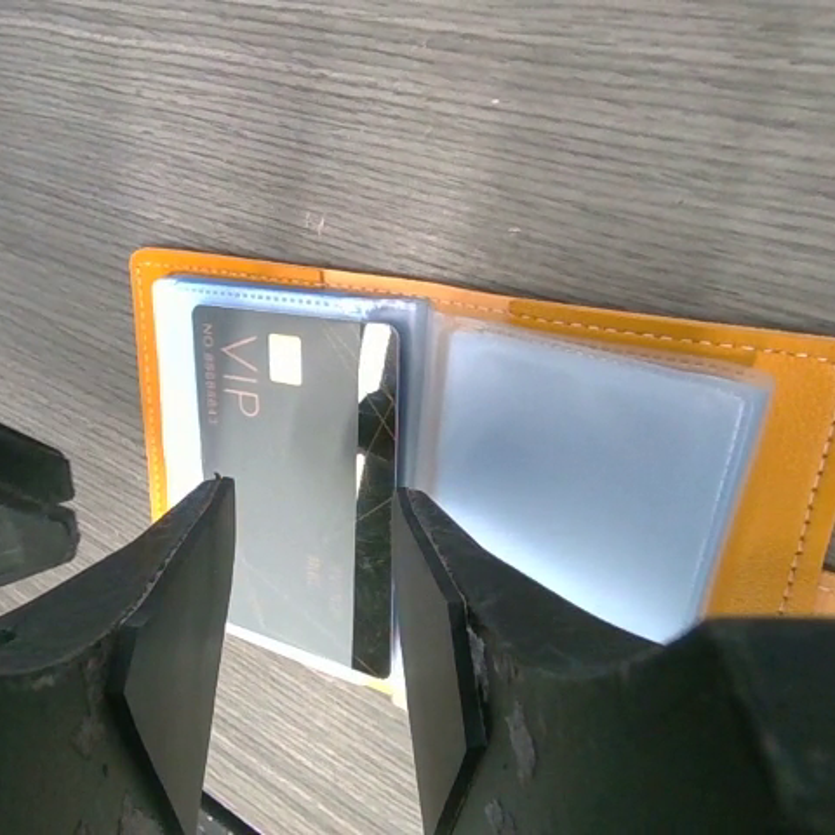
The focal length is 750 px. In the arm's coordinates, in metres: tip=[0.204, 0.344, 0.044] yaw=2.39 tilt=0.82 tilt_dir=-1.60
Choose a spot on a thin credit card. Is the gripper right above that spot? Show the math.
Thin credit card: pixel (293, 373)
Going straight down, the gripper lands at: (359, 475)
Gap right in the picture ≈ -0.018 m
Gap up in the picture ≈ 0.020 m
Picture right, in the arm's axes = (cos(yaw), sin(yaw)) = (cos(2.39), sin(2.39)) = (-0.731, 0.683)
Picture up, in the arm's axes = (-sin(yaw), cos(yaw)) = (-0.683, -0.731)
Move = gap right × picture right + gap up × picture up = -0.018 × (-0.731, 0.683) + 0.020 × (-0.683, -0.731) = (-0.001, -0.027) m
New position = tip + move = (0.204, 0.344) + (-0.001, -0.027) = (0.203, 0.317) m
Distance to move = √((-0.001)² + (-0.027)²) = 0.027 m
Lined up (within 0.02 m)? 0.027 ≥ 0.02, so no
